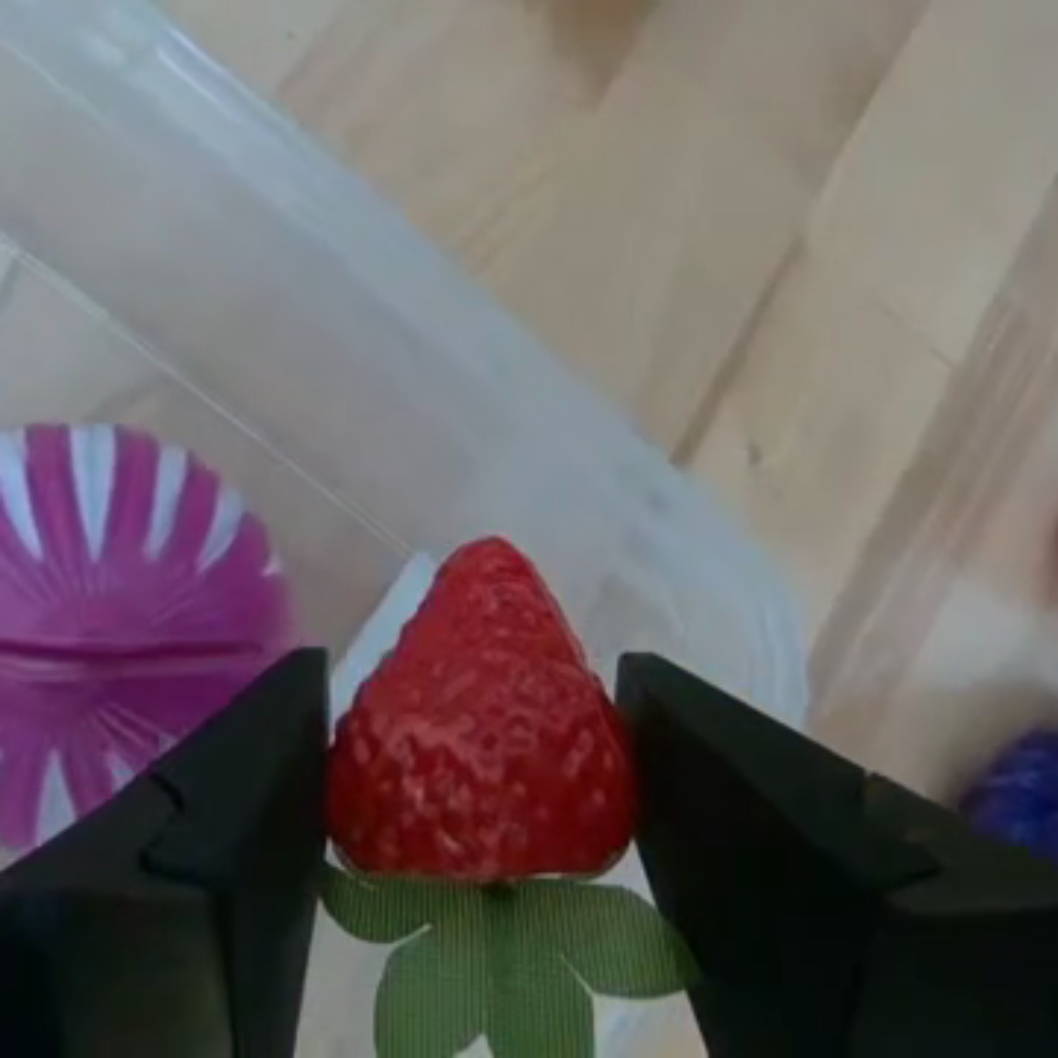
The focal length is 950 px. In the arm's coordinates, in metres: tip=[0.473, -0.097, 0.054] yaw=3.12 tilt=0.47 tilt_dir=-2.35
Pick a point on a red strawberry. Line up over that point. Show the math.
Red strawberry: at (483, 780)
Spot straight below the gripper: (489, 703)
Gap right in the picture ≈ -0.010 m
Gap up in the picture ≈ -0.002 m
Picture right, in the arm's axes = (cos(yaw), sin(yaw)) = (cos(3.12), sin(3.12)) = (-1.000, 0.022)
Picture up, in the arm's axes = (-sin(yaw), cos(yaw)) = (-0.022, -1.000)
Move = gap right × picture right + gap up × picture up = -0.010 × (-1.000, 0.022) + (-0.002) × (-0.022, -1.000) = (0.010, 0.002) m
Target = tip + move = (0.473, -0.097) + (0.010, 0.002) = (0.483, -0.095) m
Distance to move = √(0.010² + 0.002²) = 0.010 m
Lined up before the move (within 0.02 m)? 0.010 < 0.02, so yes
